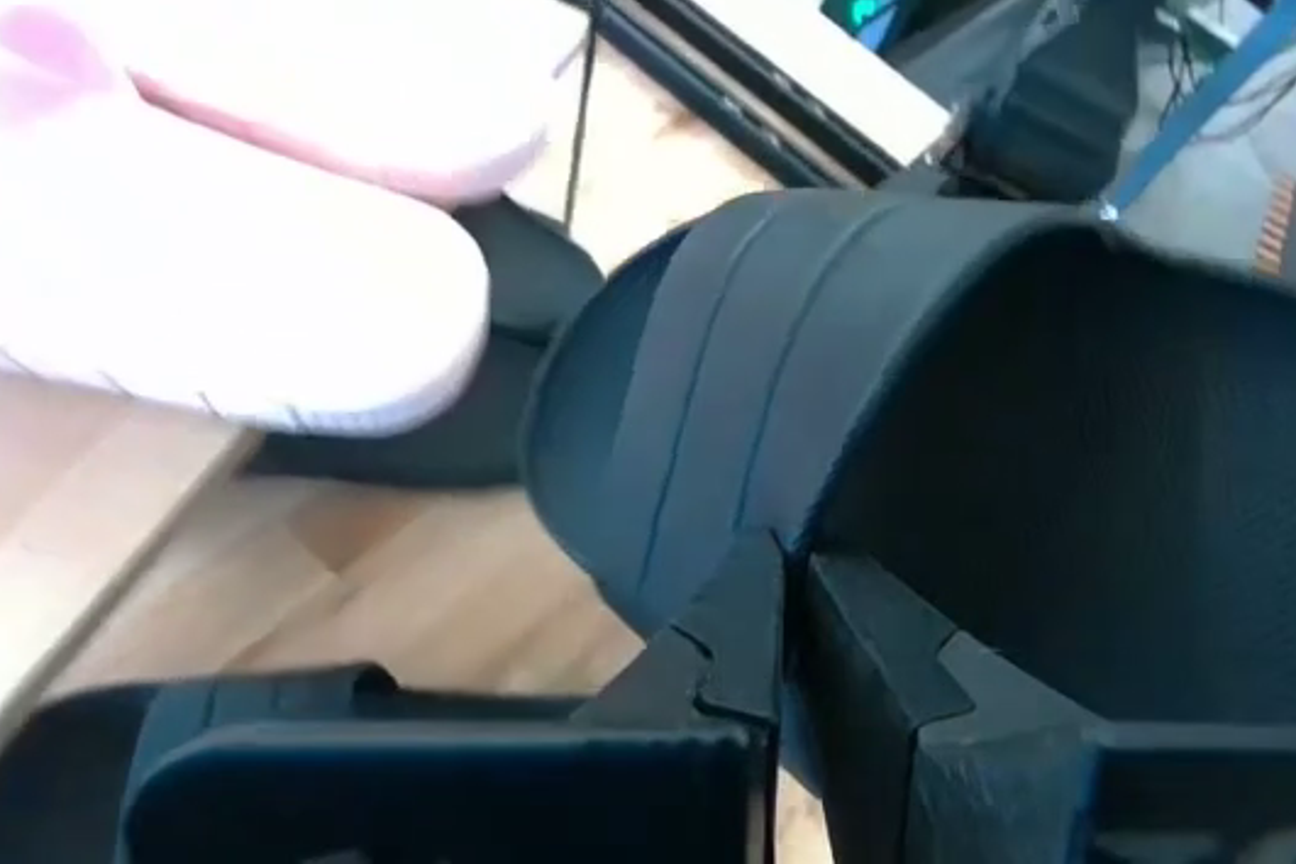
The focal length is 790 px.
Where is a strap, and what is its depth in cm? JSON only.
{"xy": [809, 289], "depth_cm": 11.2}
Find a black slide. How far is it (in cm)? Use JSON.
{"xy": [457, 452], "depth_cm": 38.2}
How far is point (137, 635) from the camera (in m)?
0.331
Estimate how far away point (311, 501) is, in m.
0.376
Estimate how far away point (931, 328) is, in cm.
9.9
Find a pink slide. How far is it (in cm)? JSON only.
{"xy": [386, 81], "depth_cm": 27.0}
